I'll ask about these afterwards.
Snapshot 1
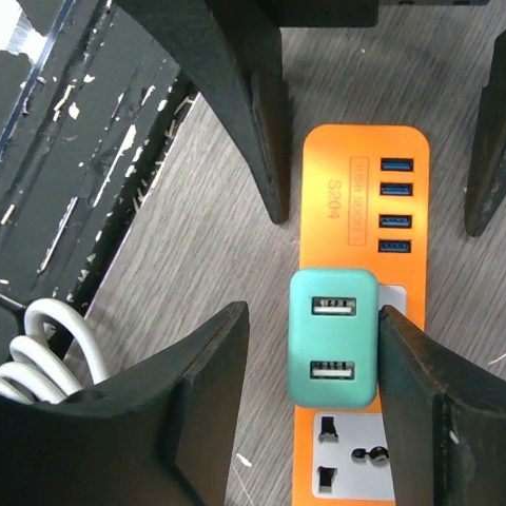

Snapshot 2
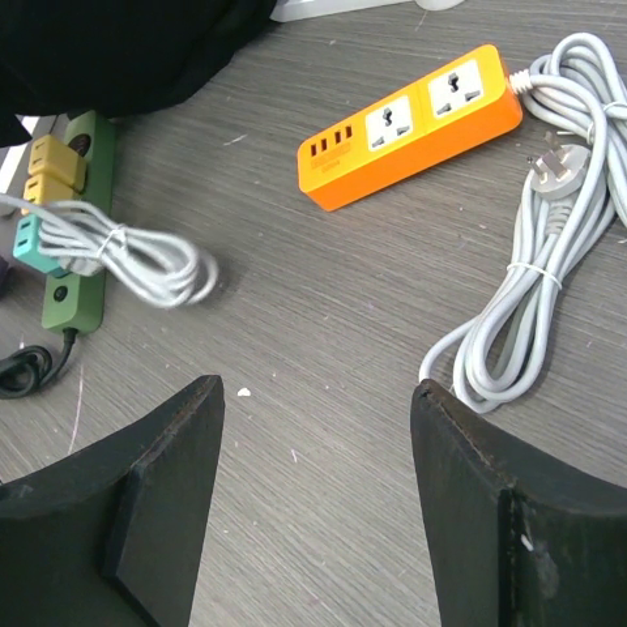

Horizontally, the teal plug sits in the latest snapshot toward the left.
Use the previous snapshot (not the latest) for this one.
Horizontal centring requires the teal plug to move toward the left.
